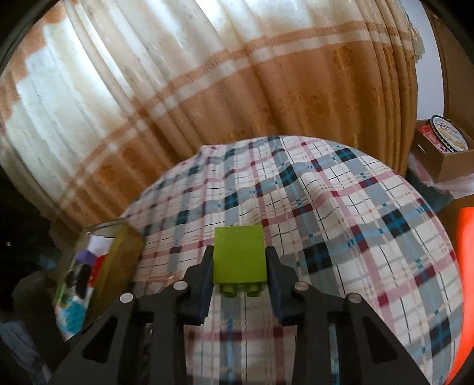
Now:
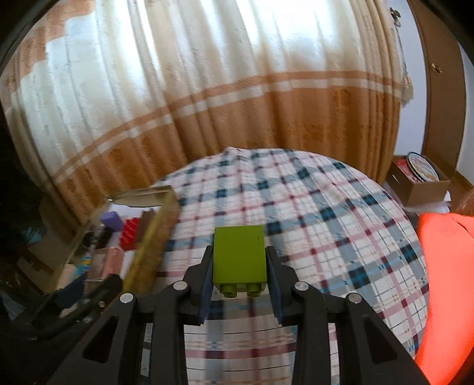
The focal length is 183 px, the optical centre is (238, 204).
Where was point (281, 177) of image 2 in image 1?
[257, 184]
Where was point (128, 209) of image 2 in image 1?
[104, 239]
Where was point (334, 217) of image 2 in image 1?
[328, 264]
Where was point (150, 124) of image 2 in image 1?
[126, 135]
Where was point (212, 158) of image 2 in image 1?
[185, 163]
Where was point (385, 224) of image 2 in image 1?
[417, 277]
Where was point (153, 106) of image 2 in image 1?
[124, 115]
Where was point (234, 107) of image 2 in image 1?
[207, 94]
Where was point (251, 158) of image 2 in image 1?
[225, 158]
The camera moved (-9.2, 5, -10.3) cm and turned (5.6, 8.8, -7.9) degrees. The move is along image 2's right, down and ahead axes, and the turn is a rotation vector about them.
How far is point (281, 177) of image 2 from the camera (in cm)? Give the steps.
In image 1: (257, 184)
Lens distortion: small
Corrected for the turn = (257, 184) rotated by (-5.6, -8.8, 7.9) degrees = (230, 203)
Parallax in x = 230 - 281 = -51 px
Pixels from centre = 230 - 238 = -8 px
Depth = (focal length * move right - pixels from centre * move ahead) / parallax = (183 * (-9.2) - (-8) * (-10.3)) / (-51) = (-1683.6 - 82.4) / (-51) = -1766 / (-51) = 34.6 cm
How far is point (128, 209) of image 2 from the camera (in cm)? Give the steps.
In image 1: (104, 239)
Lens distortion: too large to triangulate
Depth by eye: about 35.1 cm
